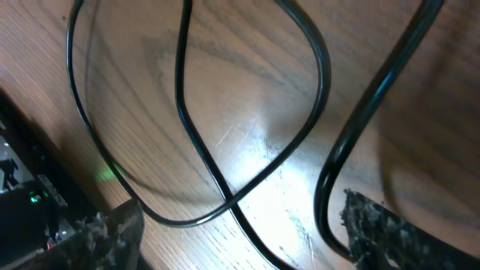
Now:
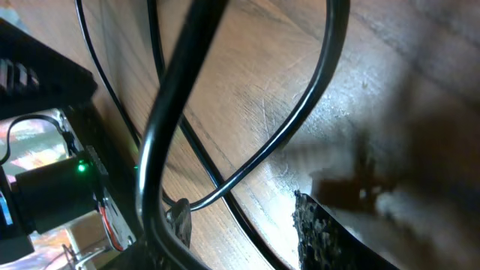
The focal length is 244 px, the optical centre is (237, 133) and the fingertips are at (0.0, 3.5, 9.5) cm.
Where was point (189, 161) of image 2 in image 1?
[181, 184]
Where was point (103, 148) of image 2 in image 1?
[56, 178]
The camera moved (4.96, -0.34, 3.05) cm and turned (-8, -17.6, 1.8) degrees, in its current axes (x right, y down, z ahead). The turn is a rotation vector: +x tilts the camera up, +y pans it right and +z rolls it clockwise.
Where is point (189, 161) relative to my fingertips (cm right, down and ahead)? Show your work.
In image 1: (181, 184)
Lens distortion: small
Corrected for the turn = (181, 184) rotated by (8, 17.6, -1.8) degrees = (258, 149)
Parallax in x = 258 - 189 = 69 px
Pixels from centre = 258 - 237 = 21 px
Depth = (focal length * move right - pixels from centre * move ahead) / parallax = (244 * 4.96 - 21 * 3.05) / 69 = (1210.24 - 64.05) / 69 = 1146.19 / 69 = 16.6 cm
Right of the camera = (x - centre x) * depth / focal length = (189 - 237) * 16.6 / 244 = -3.3 cm
Down from the camera = (y - centre y) * depth / focal length = (161 - 133) * 16.6 / 244 = 1.9 cm
Offset = (right, down, depth) - fingertips = (-3.3, 1.9, 16.6) - (0.0, 3.5, 9.5) = (-3.3, -1.6, 7.1) cm
Between the fingers? no
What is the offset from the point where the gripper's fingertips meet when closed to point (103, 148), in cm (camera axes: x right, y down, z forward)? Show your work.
In image 1: (56, 178)
Lens distortion: small
Corrected for the turn = (56, 178) rotated by (8, 17.6, -1.8) degrees = (156, 143)
Parallax in x = 156 - 103 = 53 px
Pixels from centre = 156 - 237 = -81 px
Depth = (focal length * move right - pixels from centre * move ahead) / parallax = (244 * 4.96 - (-81) * 3.05) / 53 = (1210.24 - (-247.05)) / 53 = 1457.29 / 53 = 27.5 cm
Right of the camera = (x - centre x) * depth / focal length = (103 - 237) * 27.5 / 244 = -15.1 cm
Down from the camera = (y - centre y) * depth / focal length = (148 - 133) * 27.5 / 244 = 1.7 cm
Offset = (right, down, depth) - fingertips = (-15.1, 1.7, 27.5) - (0.0, 3.5, 9.5) = (-15.1, -1.8, 18.0) cm
Between the fingers? no
